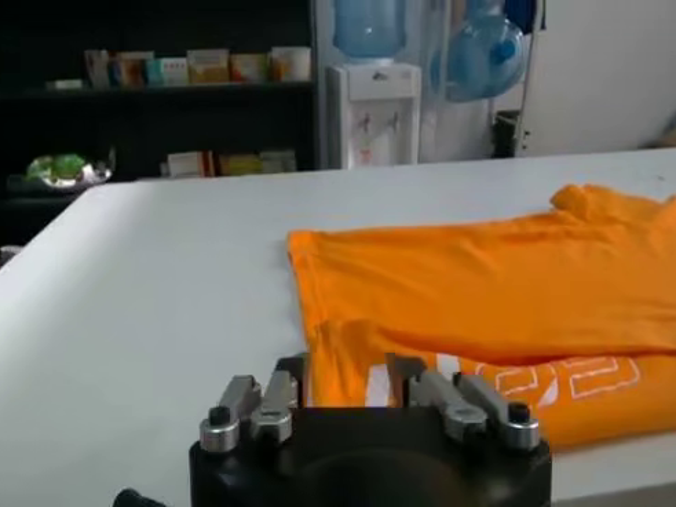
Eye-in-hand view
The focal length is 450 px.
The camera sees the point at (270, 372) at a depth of 31.6 centimetres.
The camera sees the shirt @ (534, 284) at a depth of 41.3 centimetres.
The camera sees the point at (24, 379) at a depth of 31.4 centimetres.
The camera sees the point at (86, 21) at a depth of 169.6 centimetres.
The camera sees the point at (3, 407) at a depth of 29.0 centimetres.
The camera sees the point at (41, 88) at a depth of 165.2 centimetres.
